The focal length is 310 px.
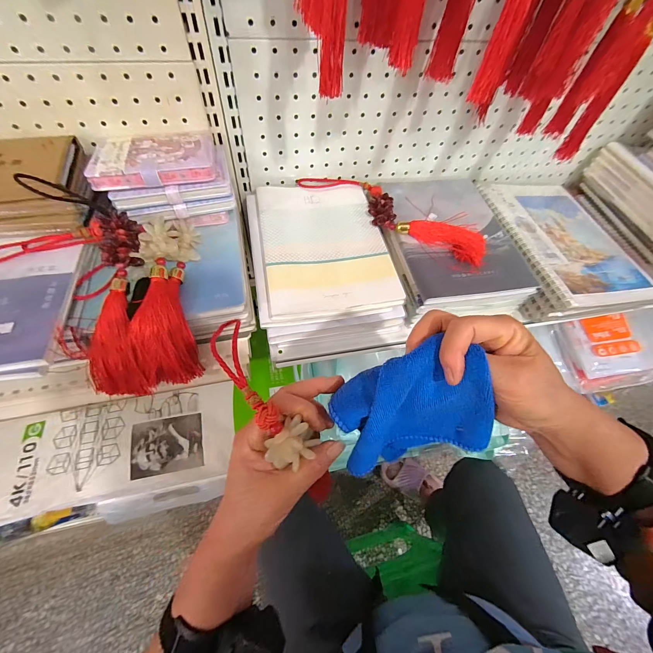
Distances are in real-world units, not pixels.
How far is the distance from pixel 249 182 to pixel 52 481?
21.49 inches

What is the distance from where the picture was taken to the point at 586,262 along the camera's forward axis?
499mm

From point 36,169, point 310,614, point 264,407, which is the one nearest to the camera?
point 264,407

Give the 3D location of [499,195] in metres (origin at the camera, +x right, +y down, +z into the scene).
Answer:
(0.311, -0.236, 0.556)

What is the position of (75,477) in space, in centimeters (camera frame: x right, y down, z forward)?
(-37.3, 22.4, 46.1)

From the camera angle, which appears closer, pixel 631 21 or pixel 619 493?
pixel 619 493

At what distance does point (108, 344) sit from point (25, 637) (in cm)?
102.1

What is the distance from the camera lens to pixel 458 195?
0.539 meters

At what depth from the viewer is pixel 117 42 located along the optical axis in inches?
13.49

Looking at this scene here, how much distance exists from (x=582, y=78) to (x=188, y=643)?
2.382ft

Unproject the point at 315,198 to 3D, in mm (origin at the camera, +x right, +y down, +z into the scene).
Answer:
(-19, -209, 506)

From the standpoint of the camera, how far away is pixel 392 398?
0.776 feet

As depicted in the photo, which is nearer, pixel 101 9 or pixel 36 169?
pixel 101 9

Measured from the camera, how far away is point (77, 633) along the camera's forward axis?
0.793 m

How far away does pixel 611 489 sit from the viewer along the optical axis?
9.44 inches

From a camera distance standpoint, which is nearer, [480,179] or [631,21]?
[631,21]

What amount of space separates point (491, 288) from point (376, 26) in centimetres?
34.2

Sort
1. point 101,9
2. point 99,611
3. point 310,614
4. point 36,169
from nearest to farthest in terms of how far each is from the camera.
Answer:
point 101,9 → point 36,169 → point 310,614 → point 99,611

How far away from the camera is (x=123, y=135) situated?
0.413m

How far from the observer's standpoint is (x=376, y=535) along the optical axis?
956 millimetres

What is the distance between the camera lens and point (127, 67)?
361 mm

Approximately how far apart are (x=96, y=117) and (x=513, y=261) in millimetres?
595

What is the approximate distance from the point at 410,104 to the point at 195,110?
0.305 m
